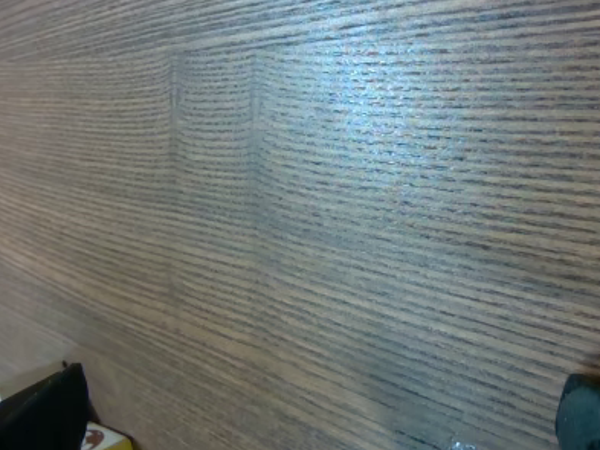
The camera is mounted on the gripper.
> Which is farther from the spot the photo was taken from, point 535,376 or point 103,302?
Point 103,302 sits farther back.
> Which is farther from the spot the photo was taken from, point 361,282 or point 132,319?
Point 132,319 sits farther back.
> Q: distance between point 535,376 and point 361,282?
It comes to 42 mm.
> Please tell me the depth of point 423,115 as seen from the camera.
Maybe 101 mm.
